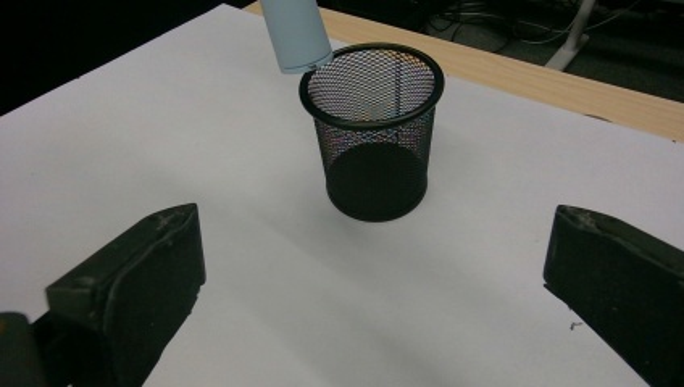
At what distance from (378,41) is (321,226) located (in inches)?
12.36

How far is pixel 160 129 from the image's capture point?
1.211 ft

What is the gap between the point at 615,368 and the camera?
0.625 ft

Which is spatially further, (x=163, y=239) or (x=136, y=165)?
(x=136, y=165)

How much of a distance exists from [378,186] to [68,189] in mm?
294

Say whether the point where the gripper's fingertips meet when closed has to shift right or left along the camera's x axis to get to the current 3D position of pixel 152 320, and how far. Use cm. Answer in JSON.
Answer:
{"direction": "left", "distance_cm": 4.4}

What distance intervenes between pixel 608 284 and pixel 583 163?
0.256 meters

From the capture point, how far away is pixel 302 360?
0.691 ft

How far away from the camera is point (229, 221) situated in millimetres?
283

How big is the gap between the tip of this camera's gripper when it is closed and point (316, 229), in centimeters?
16.0

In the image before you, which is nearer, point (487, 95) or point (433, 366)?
point (433, 366)

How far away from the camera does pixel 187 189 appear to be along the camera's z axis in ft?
1.018

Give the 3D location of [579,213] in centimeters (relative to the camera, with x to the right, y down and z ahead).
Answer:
(5.4, 0.5, 7.9)

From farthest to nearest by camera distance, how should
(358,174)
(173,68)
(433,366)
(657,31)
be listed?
(657,31), (173,68), (358,174), (433,366)

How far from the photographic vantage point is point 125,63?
0.470 m

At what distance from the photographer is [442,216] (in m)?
0.264

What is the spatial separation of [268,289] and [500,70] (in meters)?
0.356

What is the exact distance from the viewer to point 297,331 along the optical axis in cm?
22.2

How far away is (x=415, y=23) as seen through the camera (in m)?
1.673

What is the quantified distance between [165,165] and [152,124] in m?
0.073

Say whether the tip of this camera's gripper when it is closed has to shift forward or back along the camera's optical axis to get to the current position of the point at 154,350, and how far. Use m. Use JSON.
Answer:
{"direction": "back", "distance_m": 0.048}

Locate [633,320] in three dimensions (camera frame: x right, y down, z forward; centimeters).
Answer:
(5.6, 2.5, 6.7)

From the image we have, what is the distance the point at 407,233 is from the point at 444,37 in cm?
160.9

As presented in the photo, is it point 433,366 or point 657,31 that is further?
point 657,31

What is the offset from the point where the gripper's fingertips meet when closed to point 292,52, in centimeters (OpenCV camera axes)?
(-3.6, -8.6, 8.5)

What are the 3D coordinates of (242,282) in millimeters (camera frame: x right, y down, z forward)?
(-70, 64, 247)

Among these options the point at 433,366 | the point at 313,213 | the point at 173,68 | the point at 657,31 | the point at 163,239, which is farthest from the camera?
the point at 657,31
